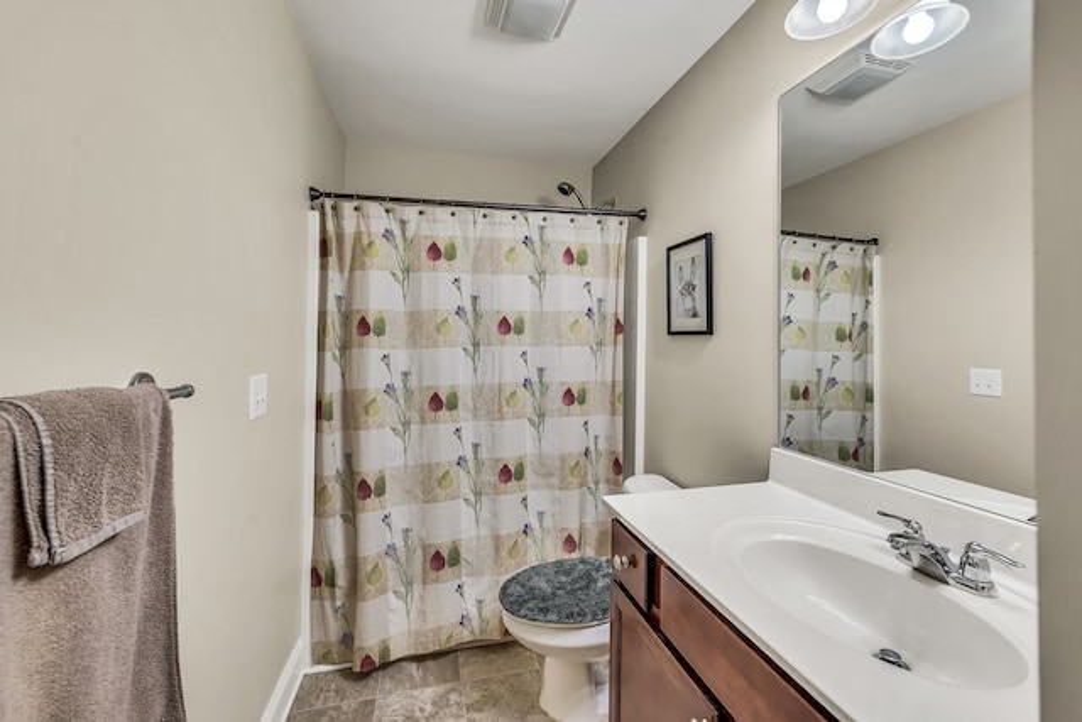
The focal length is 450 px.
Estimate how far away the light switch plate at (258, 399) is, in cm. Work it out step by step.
Edge pixels: (258, 373), (258, 418)
True span ≈ 12.5 cm
Span in pixels = 418 - 373 = 45 px
Depth = focal length · true span / span in pixels = 450 · 12.5 / 45 = 125.0 cm
